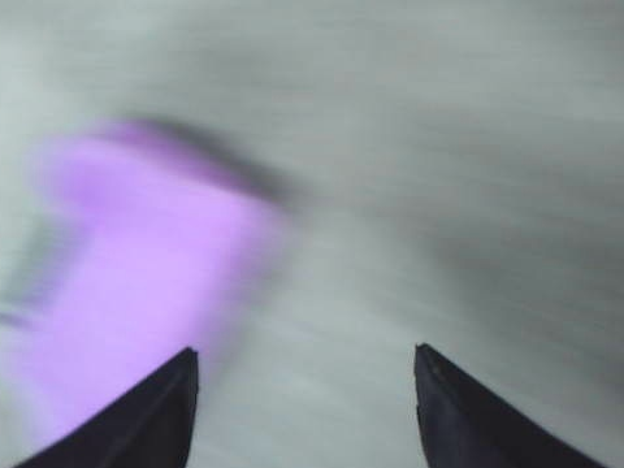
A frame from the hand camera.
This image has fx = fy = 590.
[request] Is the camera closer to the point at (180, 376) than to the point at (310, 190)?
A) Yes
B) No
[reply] A) Yes
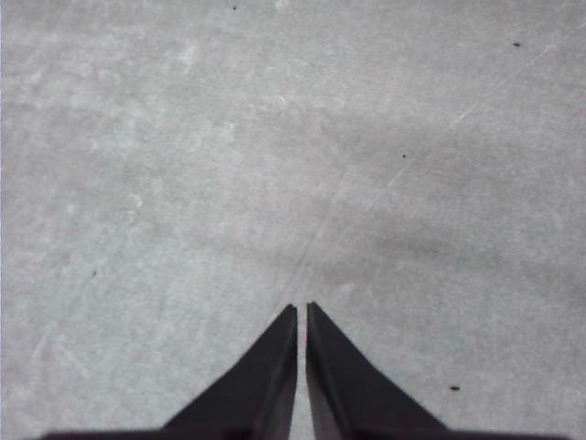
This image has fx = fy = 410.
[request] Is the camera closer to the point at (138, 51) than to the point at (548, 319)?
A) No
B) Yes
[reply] A) No
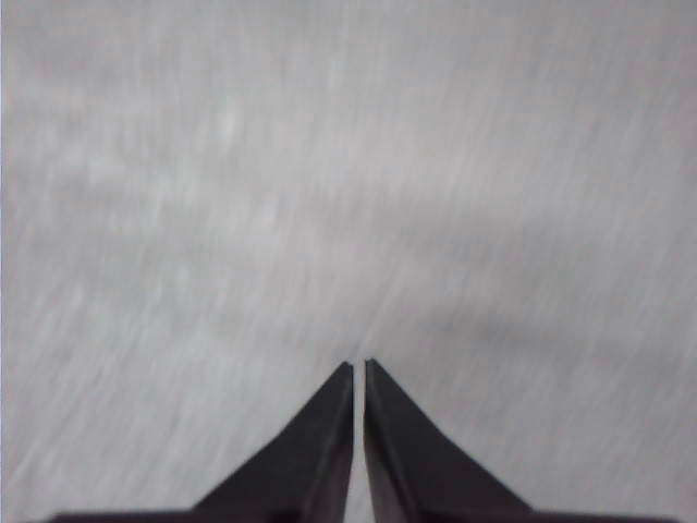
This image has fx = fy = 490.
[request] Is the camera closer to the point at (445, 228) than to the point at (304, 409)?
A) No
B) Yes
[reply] A) No
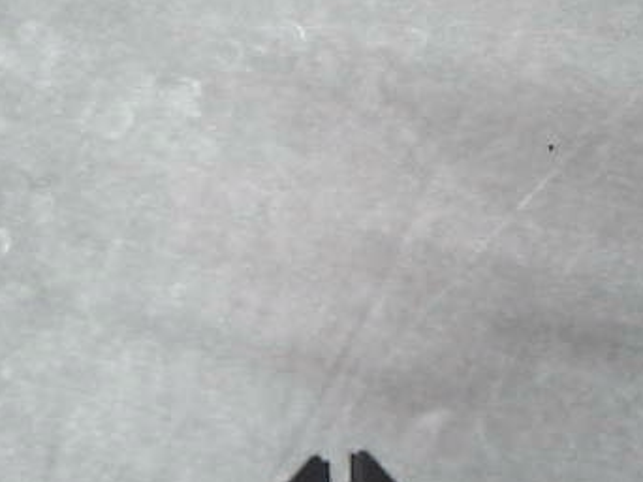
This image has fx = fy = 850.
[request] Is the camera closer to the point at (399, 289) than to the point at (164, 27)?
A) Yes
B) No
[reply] A) Yes
